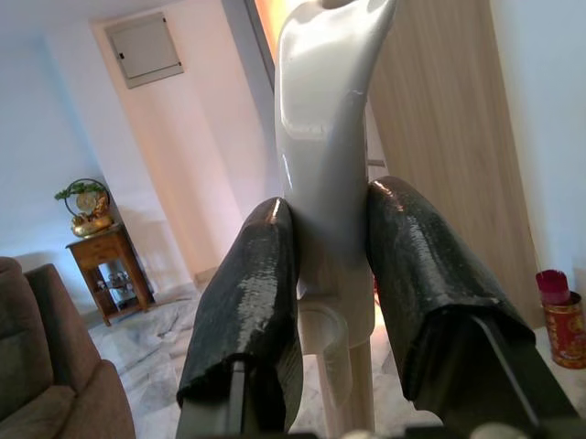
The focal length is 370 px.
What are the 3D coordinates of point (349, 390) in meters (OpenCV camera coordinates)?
(0.016, 0.051, 0.106)

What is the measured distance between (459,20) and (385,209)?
1302mm

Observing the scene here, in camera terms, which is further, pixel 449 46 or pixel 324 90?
pixel 449 46

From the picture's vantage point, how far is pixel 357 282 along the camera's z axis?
9.3 cm

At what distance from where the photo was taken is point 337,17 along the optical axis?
0.260 feet

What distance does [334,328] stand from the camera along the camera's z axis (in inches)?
3.61

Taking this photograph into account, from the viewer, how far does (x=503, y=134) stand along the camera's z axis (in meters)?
1.21

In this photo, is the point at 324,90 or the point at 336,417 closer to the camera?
the point at 324,90

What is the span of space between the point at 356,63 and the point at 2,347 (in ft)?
3.91

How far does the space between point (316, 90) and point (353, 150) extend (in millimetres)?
16

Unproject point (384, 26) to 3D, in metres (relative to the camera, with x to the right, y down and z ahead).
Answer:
(0.019, -0.040, 0.079)

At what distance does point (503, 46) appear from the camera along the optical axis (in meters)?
1.15

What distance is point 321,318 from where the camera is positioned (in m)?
0.09

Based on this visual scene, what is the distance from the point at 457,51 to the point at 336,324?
1.27 meters

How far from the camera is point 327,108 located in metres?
0.08

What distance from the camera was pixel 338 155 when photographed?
8.4 cm

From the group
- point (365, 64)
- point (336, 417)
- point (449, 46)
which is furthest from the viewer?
point (449, 46)

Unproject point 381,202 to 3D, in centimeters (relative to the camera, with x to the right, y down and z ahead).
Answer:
(1.8, -0.3, 7.9)

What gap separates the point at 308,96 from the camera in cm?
8.4

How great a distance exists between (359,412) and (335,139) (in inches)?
3.21

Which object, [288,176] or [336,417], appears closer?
[288,176]

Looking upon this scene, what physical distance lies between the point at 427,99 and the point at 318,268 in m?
1.20

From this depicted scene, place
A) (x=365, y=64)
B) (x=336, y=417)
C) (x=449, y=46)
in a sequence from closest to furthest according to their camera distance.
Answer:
(x=365, y=64)
(x=336, y=417)
(x=449, y=46)
